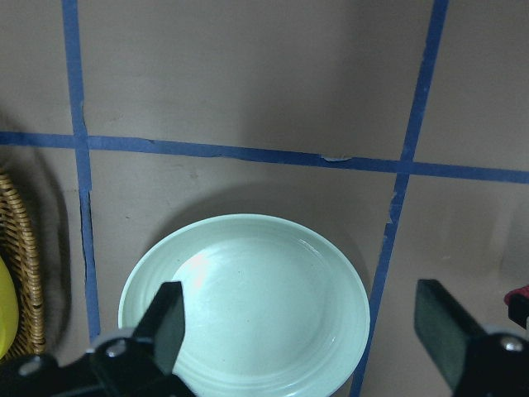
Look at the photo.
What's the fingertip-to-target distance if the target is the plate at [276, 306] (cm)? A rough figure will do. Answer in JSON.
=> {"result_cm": 17}
